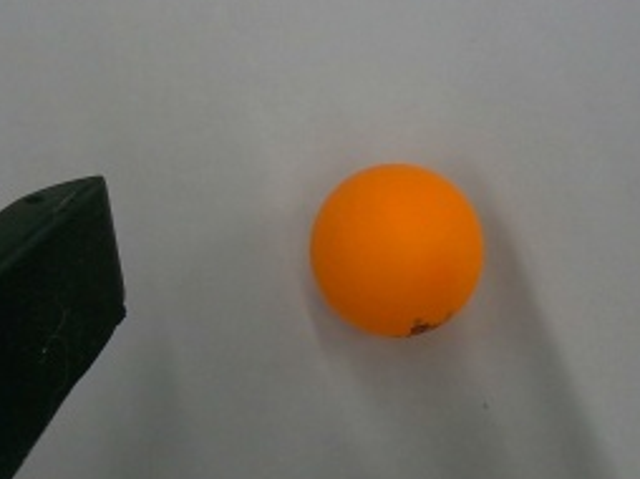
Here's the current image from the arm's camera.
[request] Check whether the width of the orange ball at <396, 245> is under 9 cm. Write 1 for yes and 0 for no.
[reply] 1
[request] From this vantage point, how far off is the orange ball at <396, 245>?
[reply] 4.5 in
